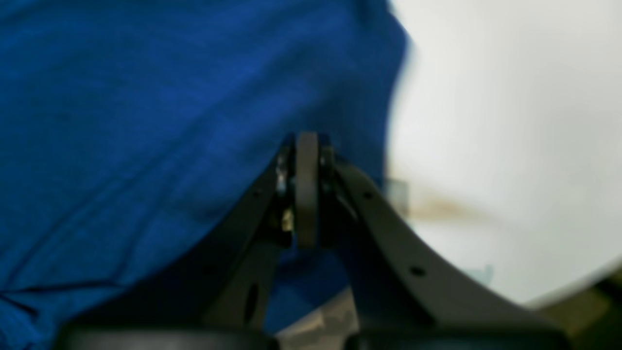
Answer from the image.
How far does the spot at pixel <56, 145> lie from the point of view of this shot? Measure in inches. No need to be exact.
7
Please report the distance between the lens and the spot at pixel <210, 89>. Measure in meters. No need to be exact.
0.18
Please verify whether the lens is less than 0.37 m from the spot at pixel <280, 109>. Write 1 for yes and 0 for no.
1
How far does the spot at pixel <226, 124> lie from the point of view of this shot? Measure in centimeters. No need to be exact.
18
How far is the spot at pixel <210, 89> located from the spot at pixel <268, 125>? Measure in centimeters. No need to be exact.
5
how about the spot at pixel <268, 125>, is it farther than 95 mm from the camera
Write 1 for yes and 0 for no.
1
